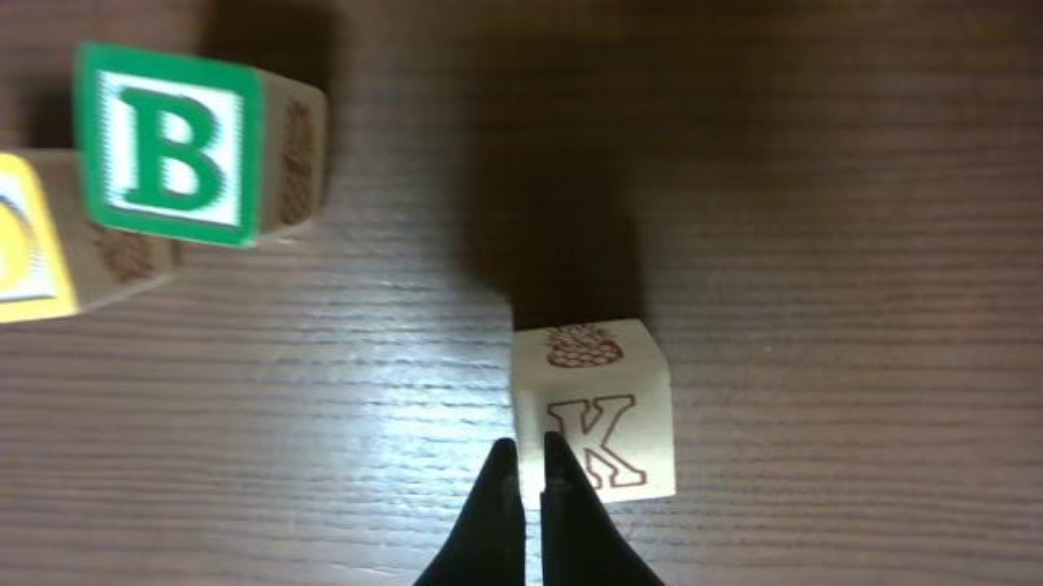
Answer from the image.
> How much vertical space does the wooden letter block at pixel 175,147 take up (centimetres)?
3.1 centimeters.
